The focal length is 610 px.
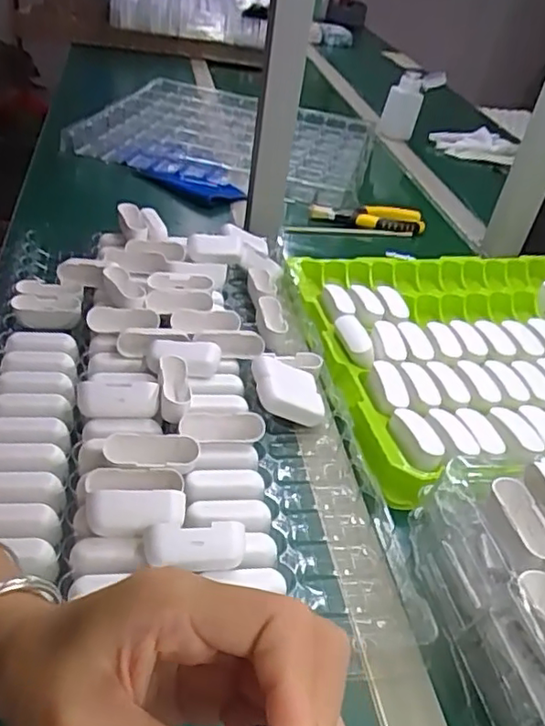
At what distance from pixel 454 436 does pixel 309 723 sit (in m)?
0.401

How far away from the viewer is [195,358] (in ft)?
1.757

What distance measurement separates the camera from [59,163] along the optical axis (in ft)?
3.405

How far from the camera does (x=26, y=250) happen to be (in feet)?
2.395

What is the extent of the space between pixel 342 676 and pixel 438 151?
128.0 centimetres

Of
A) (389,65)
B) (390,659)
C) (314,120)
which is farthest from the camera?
(389,65)

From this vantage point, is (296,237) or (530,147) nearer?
(530,147)

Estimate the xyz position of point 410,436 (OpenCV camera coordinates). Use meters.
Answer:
(0.115, 0.065, 0.521)

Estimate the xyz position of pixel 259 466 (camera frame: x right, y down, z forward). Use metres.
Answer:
(-0.010, 0.082, 0.471)

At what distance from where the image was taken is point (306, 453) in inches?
20.32

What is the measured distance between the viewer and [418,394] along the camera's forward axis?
0.562 m

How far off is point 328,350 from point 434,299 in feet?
0.633

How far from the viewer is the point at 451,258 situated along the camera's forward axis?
82.9 centimetres

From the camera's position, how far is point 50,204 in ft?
3.553

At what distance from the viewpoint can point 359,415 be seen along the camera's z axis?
55.4 centimetres

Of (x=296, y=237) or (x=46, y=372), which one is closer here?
(x=46, y=372)

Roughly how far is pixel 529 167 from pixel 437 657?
0.686 meters

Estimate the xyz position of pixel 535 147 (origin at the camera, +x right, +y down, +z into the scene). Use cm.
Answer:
(32.4, -25.7, 85.3)

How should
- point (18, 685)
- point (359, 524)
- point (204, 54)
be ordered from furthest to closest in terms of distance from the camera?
1. point (204, 54)
2. point (359, 524)
3. point (18, 685)

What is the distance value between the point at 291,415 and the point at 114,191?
641mm

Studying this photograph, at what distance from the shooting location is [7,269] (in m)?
0.702

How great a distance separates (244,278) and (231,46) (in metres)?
1.159

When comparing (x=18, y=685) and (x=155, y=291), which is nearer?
(x=18, y=685)
